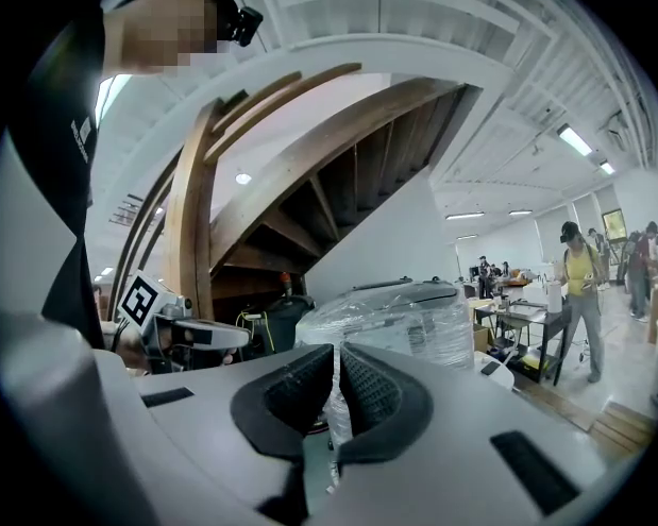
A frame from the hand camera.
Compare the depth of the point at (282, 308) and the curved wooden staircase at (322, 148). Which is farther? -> The point at (282, 308)
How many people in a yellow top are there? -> One
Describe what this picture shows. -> A wide-angle view from a gripper shows a bright white room with a wooden staircase, a large plastic-wrapped object, and people standing near tables on the right.
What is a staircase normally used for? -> It is used for walking up or down between floors.
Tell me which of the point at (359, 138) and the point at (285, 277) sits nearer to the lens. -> The point at (359, 138)
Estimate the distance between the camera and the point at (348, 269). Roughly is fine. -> About 74in
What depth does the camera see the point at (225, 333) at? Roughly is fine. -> About 7in
